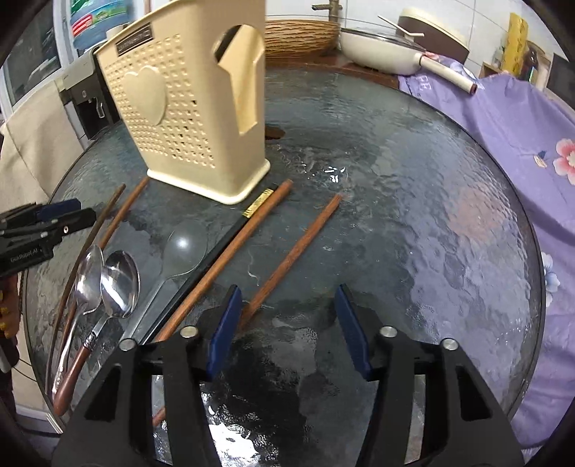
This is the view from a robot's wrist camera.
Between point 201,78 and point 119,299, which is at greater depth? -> point 119,299
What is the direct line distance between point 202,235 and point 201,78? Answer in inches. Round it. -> 4
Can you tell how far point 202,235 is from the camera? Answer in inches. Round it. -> 6
